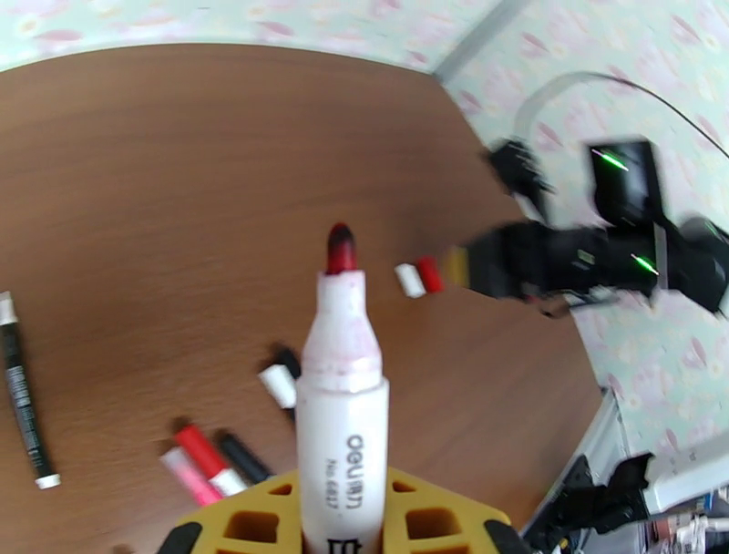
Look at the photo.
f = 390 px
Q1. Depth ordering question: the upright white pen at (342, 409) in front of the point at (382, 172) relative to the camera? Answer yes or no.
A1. yes

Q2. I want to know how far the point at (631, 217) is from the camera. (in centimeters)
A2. around 22.9 centimetres

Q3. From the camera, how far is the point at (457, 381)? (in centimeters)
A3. around 37.8 centimetres

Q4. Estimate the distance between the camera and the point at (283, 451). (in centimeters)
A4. around 26.4 centimetres

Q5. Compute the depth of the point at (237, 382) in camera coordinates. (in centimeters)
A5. around 26.8 centimetres

